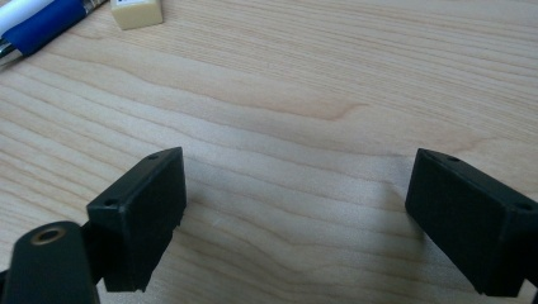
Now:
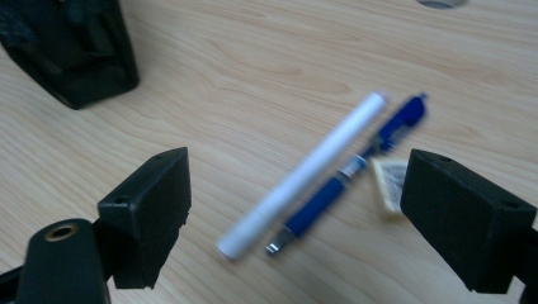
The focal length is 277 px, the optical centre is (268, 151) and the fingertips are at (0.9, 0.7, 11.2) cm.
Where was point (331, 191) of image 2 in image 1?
[67, 11]
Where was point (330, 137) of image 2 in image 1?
out of view
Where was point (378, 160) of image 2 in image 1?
out of view
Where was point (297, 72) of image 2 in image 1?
out of view
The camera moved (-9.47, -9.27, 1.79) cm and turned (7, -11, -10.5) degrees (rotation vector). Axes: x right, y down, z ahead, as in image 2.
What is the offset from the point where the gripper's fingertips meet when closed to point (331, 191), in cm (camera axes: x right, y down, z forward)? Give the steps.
Match in image 1: (67, 11)
Lens distortion: small
Without the rotation = (67, 11) rotated by (-7, 11, 10.5) degrees = (168, 38)
Disparity in x = 168 - 331 = -163 px
Pixels from centre = 168 - 268 = -100 px
Depth = (focal length × move right - pixels from centre × move ahead) / disparity = (277 × (-9.47) - (-100) × 1.79) / (-163) = (-2623.19 - (-179)) / (-163) = -2444.19 / (-163) = 15.0 cm
Right of the camera = (x - centre x) × depth / focal length = (331 - 268) × 15.0 / 277 = 3.4 cm
Down from the camera = (y - centre y) × depth / focal length = (191 - 151) × 15.0 / 277 = 2.2 cm
Offset = (right, down, depth) - fingertips = (3.4, 2.2, 15.0) - (0.9, 0.7, 11.2) = (2.5, 1.5, 3.8) cm
Between the fingers? no
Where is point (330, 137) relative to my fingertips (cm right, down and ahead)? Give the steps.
Match in image 1: out of view, so can't triangulate
Estimated depth ≈ 16.7 cm
Right of the camera = (x - centre x) × depth / focal length = (330 - 268) × 16.7 / 277 = 3.7 cm
Down from the camera = (y - centre y) × depth / focal length = (137 - 151) × 16.7 / 277 = -0.8 cm
Offset = (right, down, depth) - fingertips = (3.7, -0.8, 16.7) - (0.9, 0.7, 11.2) = (2.8, -1.5, 5.5) cm
Between the fingers? no
